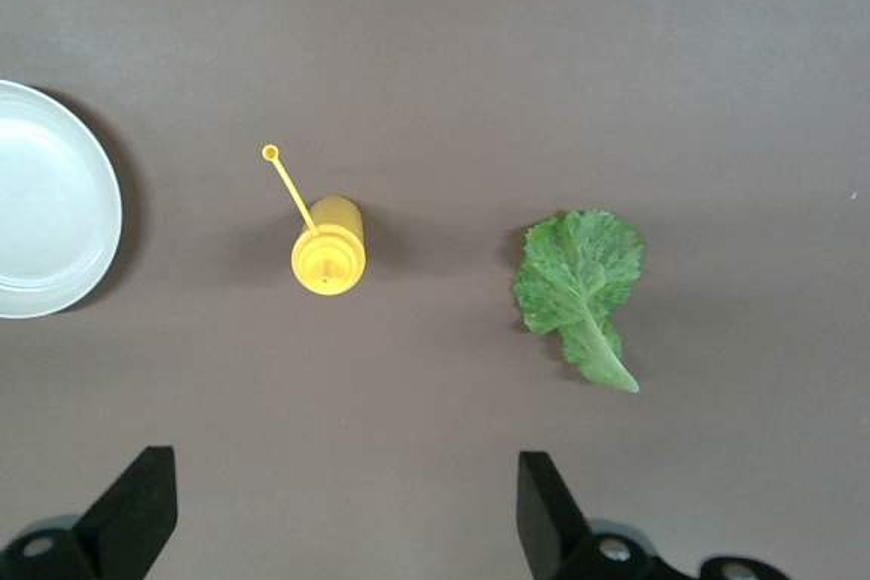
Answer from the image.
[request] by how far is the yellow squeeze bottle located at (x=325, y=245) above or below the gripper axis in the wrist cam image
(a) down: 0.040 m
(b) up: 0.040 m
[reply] (b) up: 0.040 m
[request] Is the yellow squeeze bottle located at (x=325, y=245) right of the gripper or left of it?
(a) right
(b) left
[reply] (b) left
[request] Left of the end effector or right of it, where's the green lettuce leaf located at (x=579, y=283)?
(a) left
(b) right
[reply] (b) right
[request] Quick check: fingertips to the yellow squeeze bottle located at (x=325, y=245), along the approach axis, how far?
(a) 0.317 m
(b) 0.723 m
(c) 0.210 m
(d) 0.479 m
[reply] (c) 0.210 m
